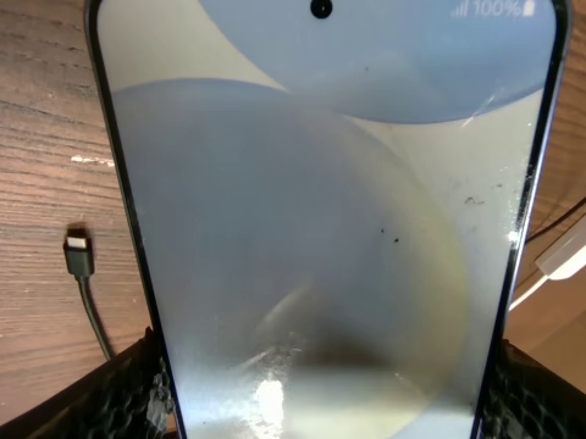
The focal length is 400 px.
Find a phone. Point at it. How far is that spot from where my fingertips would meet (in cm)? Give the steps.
Where the fingertips would meet: at (328, 360), depth ≈ 9.5 cm
Phone: at (327, 123), depth ≈ 6.4 cm
Forward = object depth - fingertip depth = 6.4 - 9.5 = -3.1 cm
Right of the fingertips ≈ 0.0 cm
Down from the fingertips ≈ -4.9 cm
Total distance = √(forward² + right² + down²) = √((-3.1)² + 0.0² + (-4.9)²) = 5.8 cm
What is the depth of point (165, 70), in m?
0.061
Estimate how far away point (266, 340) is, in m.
0.081
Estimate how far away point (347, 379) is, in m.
0.086
